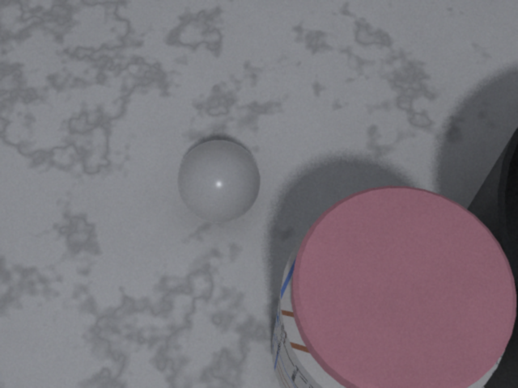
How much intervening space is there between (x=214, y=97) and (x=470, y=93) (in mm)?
149

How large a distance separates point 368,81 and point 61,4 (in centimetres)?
19.2

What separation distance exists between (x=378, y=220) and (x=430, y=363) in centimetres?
5.6

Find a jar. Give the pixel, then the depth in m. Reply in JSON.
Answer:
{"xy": [393, 296], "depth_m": 0.270}

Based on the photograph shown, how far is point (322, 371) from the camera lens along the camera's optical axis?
275mm

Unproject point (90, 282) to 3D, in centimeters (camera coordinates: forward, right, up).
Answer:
(38.5, -8.7, -4.5)

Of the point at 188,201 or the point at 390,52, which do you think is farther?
the point at 390,52

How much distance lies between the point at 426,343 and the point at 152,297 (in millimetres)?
164

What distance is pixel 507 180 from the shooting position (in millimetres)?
410

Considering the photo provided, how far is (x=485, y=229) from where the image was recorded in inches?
11.09

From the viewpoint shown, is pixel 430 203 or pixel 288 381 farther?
pixel 288 381

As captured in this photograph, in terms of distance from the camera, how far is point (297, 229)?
0.40m

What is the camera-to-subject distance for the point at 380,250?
0.910 feet

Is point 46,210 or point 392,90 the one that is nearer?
point 46,210

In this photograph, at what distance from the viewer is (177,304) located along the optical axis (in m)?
0.38

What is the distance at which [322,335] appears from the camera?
26.4 cm

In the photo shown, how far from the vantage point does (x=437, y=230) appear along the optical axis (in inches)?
11.07

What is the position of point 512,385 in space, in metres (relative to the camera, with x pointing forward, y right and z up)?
(0.335, 0.113, -0.086)
